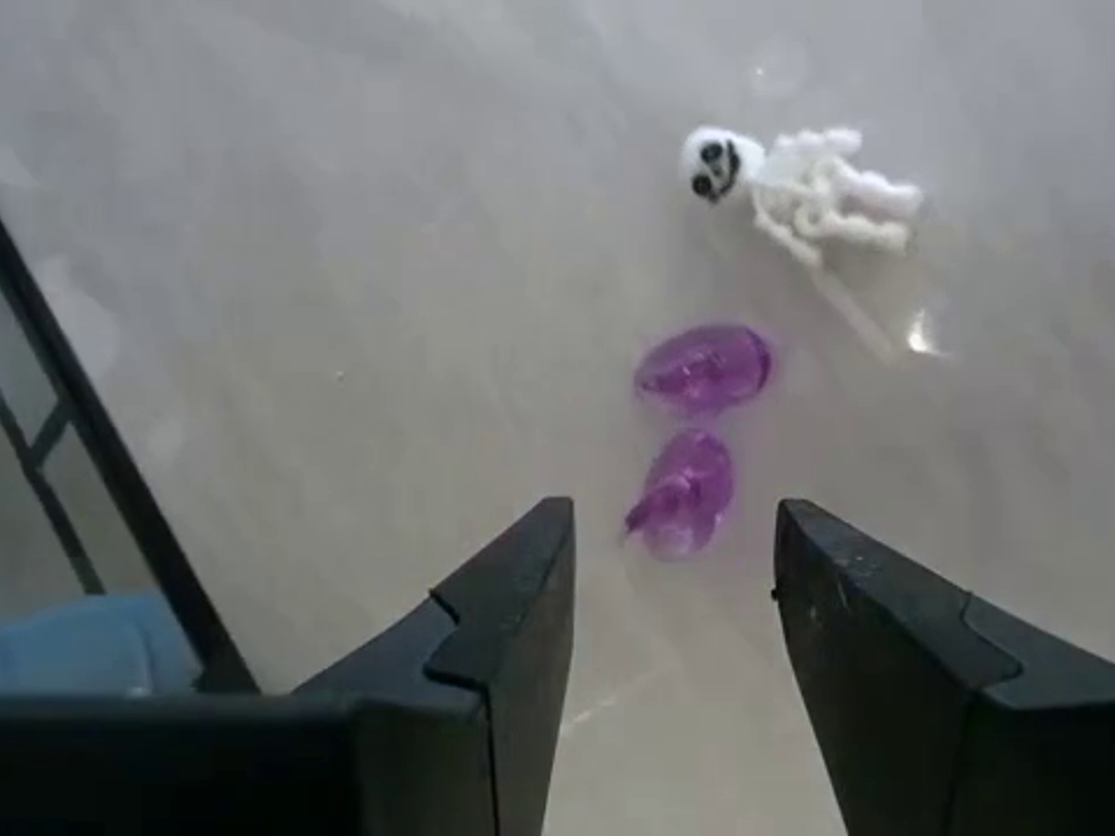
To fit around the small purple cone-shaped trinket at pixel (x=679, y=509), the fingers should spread 1.4 centimetres.
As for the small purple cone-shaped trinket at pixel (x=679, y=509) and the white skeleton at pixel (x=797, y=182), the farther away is the small purple cone-shaped trinket.
